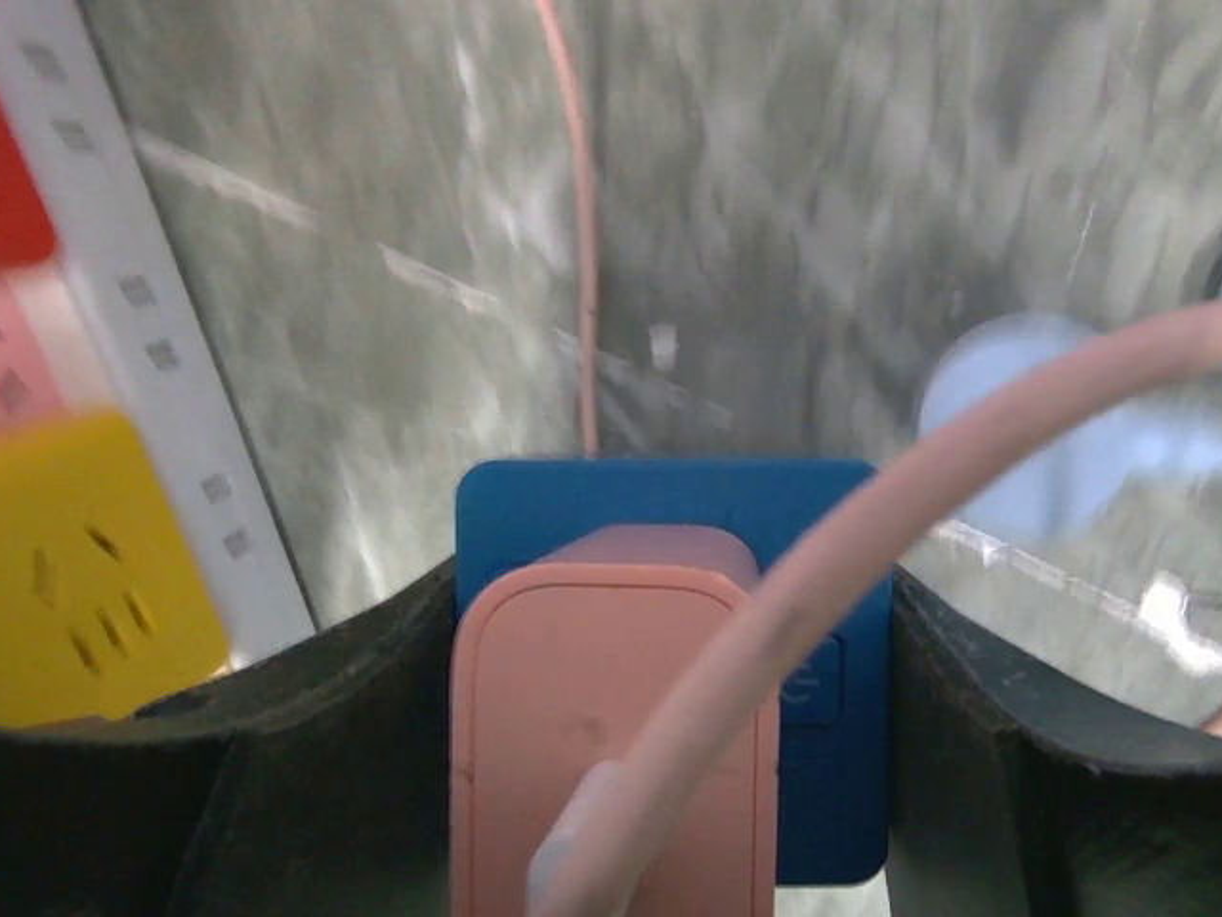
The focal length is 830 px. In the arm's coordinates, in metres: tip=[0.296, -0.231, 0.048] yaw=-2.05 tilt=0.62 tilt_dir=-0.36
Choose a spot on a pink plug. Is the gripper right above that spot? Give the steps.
Pink plug: at (613, 746)
Going straight down, the gripper lands at: (689, 560)
Gap right in the image: about -0.001 m
Gap up in the image: about 0.005 m, after correcting for the viewing angle (in raw pixels, the point is below the landing spot)
Image right, in the arm's axes = (cos(yaw), sin(yaw)) = (cos(-2.05), sin(-2.05)) = (-0.461, -0.887)
Image up, in the arm's axes = (-sin(yaw), cos(yaw)) = (0.887, -0.461)
Move = gap right * image right + gap up * image up = -0.001 * (-0.461, -0.887) + 0.005 * (0.887, -0.461) = (0.005, -0.001) m
Goal = tip + move = (0.296, -0.231) + (0.005, -0.001) = (0.301, -0.232) m
Distance to move = sqrt(0.005^2 + (-0.001)^2) = 0.005 m
Lined up (within 0.02 m)? 0.005 < 0.02, so yes
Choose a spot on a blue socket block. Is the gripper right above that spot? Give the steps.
Blue socket block: at (852, 746)
Going straight down, the gripper lands at: (689, 560)
Gap right in the image: about 0.027 m
Gap up in the image: about -0.010 m
Image right, in the arm's axes = (cos(yaw), sin(yaw)) = (cos(-2.05), sin(-2.05)) = (-0.461, -0.887)
Image up, in the arm's axes = (-sin(yaw), cos(yaw)) = (0.887, -0.461)
Move = gap right * image right + gap up * image up = 0.027 * (-0.461, -0.887) + (-0.010) * (0.887, -0.461) = (-0.021, -0.019) m
Goal = tip + move = (0.296, -0.231) + (-0.021, -0.019) = (0.275, -0.250) m
Distance to move = sqrt((-0.021)^2 + (-0.019)^2) = 0.028 m
Lined up (within 0.02 m)? 0.028 >= 0.02, so no
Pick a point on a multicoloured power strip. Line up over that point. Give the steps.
Multicoloured power strip: at (50, 574)
Going straight down, the gripper lands at: (689, 560)
Gap right in the image: about -0.102 m
Gap up in the image: about 0.002 m
Image right, in the arm's axes = (cos(yaw), sin(yaw)) = (cos(-2.05), sin(-2.05)) = (-0.461, -0.887)
Image up, in the arm's axes = (-sin(yaw), cos(yaw)) = (0.887, -0.461)
Move = gap right * image right + gap up * image up = -0.102 * (-0.461, -0.887) + 0.002 * (0.887, -0.461) = (0.049, 0.090) m
Goal = tip + move = (0.296, -0.231) + (0.049, 0.090) = (0.345, -0.141) m
Distance to move = sqrt(0.049^2 + 0.090^2) = 0.102 m
Lined up already (within 0.02 m)? 0.102 >= 0.02, so no
